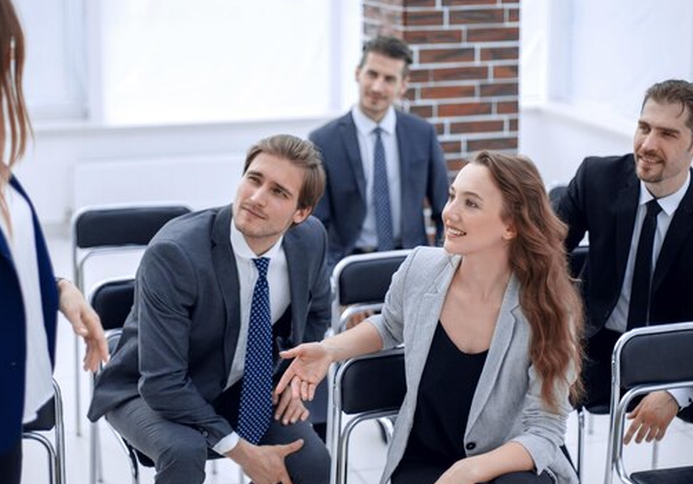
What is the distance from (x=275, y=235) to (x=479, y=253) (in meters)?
0.51

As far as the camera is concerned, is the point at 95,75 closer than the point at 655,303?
No

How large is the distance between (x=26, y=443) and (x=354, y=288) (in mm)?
1205

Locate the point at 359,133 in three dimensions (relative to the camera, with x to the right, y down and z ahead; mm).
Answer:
(46, -377, 4423)

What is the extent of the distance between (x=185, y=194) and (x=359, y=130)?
2.65 meters

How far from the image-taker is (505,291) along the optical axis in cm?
276

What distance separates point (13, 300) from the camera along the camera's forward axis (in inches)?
75.0

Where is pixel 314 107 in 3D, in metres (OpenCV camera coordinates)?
(-0.19, -0.78, 7.37)

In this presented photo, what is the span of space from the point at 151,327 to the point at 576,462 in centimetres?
147

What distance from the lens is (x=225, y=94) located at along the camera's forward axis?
23.6ft

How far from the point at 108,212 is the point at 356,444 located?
109 centimetres

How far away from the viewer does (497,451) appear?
2599mm

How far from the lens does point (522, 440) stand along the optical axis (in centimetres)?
263

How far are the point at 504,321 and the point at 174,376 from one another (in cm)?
75

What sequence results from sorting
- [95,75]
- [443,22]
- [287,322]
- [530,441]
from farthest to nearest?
[95,75] → [443,22] → [287,322] → [530,441]

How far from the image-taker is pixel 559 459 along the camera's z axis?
270 centimetres

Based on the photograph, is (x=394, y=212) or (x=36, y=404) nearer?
(x=36, y=404)

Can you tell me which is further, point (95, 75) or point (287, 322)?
point (95, 75)

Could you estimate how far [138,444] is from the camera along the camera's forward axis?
2915 mm

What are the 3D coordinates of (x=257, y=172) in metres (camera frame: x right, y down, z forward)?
(-0.21, -0.16, 2.95)

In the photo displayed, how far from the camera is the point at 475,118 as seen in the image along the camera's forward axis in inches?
213

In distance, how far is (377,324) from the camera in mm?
2913

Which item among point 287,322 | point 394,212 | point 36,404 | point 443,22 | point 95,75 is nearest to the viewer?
point 36,404
